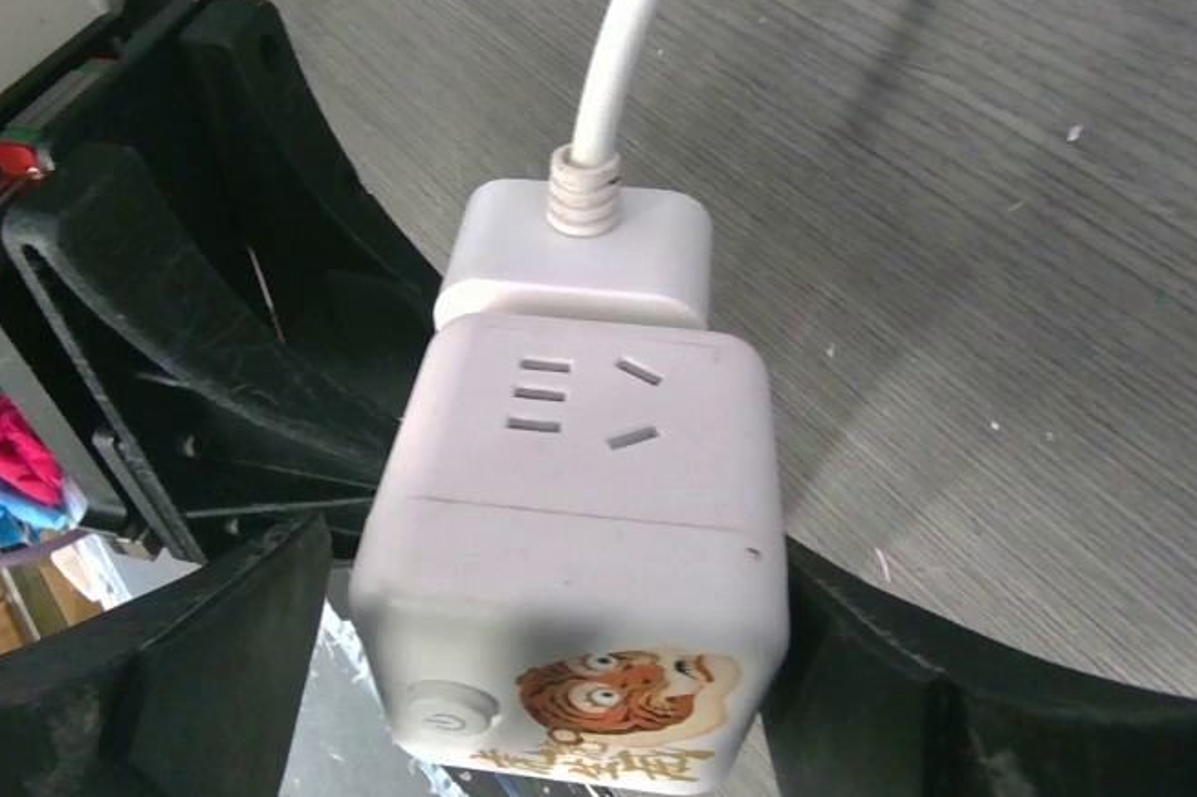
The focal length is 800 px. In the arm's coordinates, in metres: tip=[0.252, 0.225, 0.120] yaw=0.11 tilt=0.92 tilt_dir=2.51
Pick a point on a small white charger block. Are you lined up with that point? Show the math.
Small white charger block: pixel (572, 614)
Spot straight below the gripper: (802, 417)
Error right in the image ≈ 0.039 m (as if seen from straight overhead; perspective puts the point's pixel left of the landing spot)
Error up in the image ≈ 0.012 m (as if seen from straight overhead; perspective puts the point's pixel below the landing spot)
Image right, in the arm's axes = (cos(yaw), sin(yaw)) = (cos(0.11), sin(0.11)) = (0.994, 0.110)
Image up, in the arm's axes = (-sin(yaw), cos(yaw)) = (-0.110, 0.994)
Move = error right × image right + error up × image up = 0.039 × (0.994, 0.110) + 0.012 × (-0.110, 0.994) = (0.037, 0.016) m
Goal = tip + move = (0.252, 0.225) + (0.037, 0.016) = (0.289, 0.241) m
Distance to move = √(0.037² + 0.016²) = 0.040 m
Lined up (within 0.02 m)? 0.040 ≥ 0.02, so no
